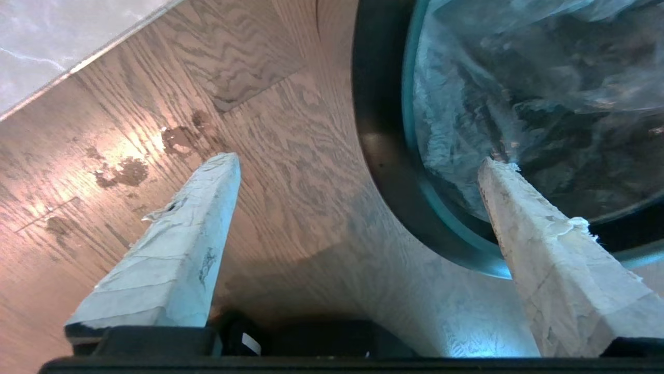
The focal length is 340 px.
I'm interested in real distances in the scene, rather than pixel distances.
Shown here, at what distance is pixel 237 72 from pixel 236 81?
1.2 centimetres

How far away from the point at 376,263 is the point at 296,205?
18.4cm

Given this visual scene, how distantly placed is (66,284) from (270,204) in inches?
15.55

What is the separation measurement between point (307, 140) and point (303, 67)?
0.099 m

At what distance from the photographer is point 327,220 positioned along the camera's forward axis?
0.545 metres

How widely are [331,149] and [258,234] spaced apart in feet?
0.620

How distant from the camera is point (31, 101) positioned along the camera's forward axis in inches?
16.91

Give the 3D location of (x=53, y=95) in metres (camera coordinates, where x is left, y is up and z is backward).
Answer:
(0.360, 0.120, -0.427)

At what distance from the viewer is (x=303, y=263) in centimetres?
58.6

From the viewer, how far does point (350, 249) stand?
22.65 inches

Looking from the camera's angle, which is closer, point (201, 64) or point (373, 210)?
point (201, 64)

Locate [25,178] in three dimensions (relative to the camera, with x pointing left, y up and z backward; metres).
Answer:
(0.444, 0.014, -0.479)

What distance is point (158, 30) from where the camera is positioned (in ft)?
1.307

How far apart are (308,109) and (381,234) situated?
0.242 metres

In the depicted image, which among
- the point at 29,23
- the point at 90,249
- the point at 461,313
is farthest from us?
the point at 461,313

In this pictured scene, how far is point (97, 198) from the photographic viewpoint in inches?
19.74

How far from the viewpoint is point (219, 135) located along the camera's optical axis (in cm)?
46.5

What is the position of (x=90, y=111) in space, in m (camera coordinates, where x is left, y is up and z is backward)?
(0.321, 0.102, -0.439)

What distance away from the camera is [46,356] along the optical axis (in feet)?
2.130

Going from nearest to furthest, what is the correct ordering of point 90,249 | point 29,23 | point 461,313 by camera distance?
point 29,23 < point 90,249 < point 461,313

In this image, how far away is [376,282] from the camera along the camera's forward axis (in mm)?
616

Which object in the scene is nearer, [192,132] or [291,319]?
[192,132]

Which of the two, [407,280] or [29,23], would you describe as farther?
[407,280]
